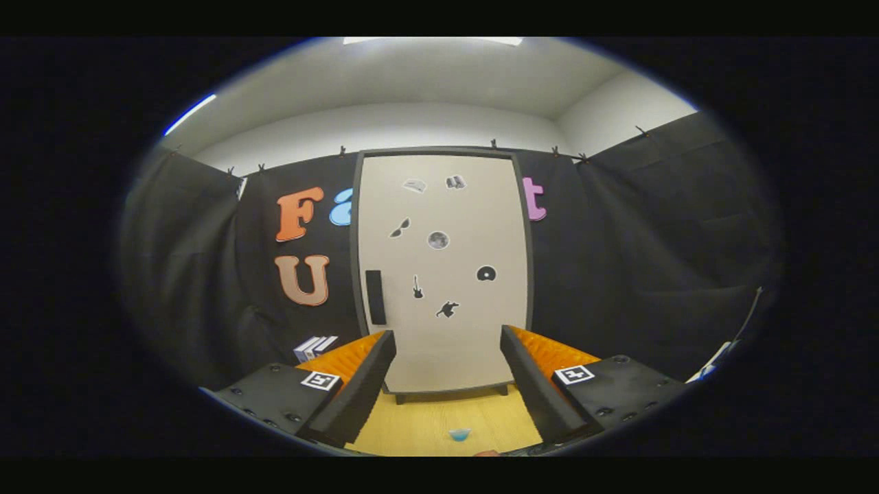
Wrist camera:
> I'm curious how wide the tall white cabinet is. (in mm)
339
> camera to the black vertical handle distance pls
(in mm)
456
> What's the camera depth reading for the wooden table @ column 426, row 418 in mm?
537
